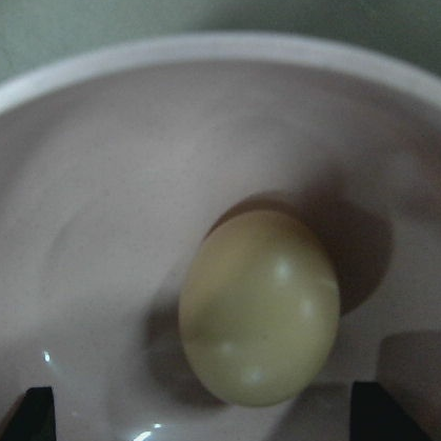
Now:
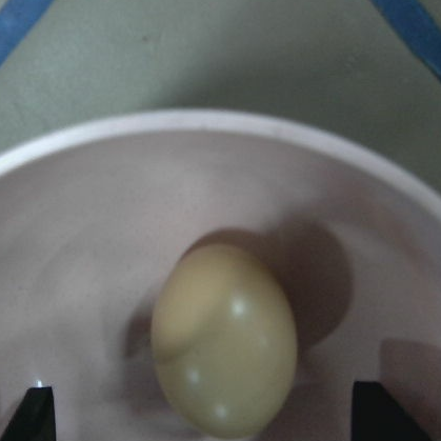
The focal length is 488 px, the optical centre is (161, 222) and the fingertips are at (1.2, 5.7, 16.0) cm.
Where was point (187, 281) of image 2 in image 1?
[215, 254]
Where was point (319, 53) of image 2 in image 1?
out of view
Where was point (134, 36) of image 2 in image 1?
out of view
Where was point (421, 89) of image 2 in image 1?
out of view
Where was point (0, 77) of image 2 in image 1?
out of view
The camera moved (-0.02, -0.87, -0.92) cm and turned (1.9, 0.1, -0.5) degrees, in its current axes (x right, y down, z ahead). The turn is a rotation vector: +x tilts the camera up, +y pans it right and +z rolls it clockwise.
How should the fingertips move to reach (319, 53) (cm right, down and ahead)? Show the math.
In image 1: out of view, so can't triangulate
Estimated depth ≈ 14.5 cm
Right of the camera = (x − centre x) × depth / focal length = (319 − 161) × 14.5 / 488 = 4.7 cm
Down from the camera = (y − centre y) × depth / focal length = (53 − 222) × 14.5 / 488 = -5.0 cm
From the fingertips = (right, down, depth) − fingertips = (4.7, -5.0, 14.5) − (1.2, 5.7, 16.0) = (3.5, -10.7, -1.5) cm
Between the fingers? no
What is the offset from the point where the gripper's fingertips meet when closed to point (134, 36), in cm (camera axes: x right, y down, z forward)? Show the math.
In image 1: out of view, so can't triangulate
Estimated depth ≈ 14.4 cm
Right of the camera = (x − centre x) × depth / focal length = (134 − 161) × 14.4 / 488 = -0.8 cm
Down from the camera = (y − centre y) × depth / focal length = (36 − 222) × 14.4 / 488 = -5.5 cm
From the fingertips = (right, down, depth) − fingertips = (-0.8, -5.5, 14.4) − (1.2, 5.7, 16.0) = (-2.0, -11.2, -1.6) cm
Between the fingers? no
